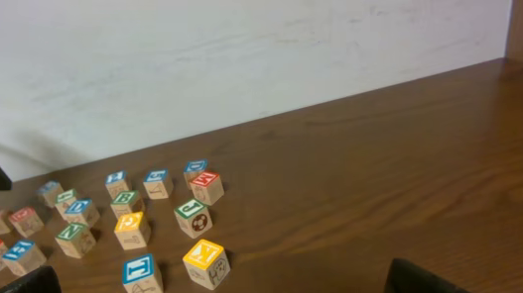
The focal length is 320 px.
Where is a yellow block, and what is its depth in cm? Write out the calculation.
Pixel: (206, 250)
Edges: (193, 264), (213, 243)
Span in the image = sqrt((213 - 193)^2 + (264 - 243)^2) = 29 px
Real span ≈ 2.7 cm
Distance from the camera = focal length * real span / span in the image = 320 * 2.7 / 29 = 29.8 cm
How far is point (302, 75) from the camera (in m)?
0.592
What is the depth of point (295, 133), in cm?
53.2
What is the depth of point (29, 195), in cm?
57.4
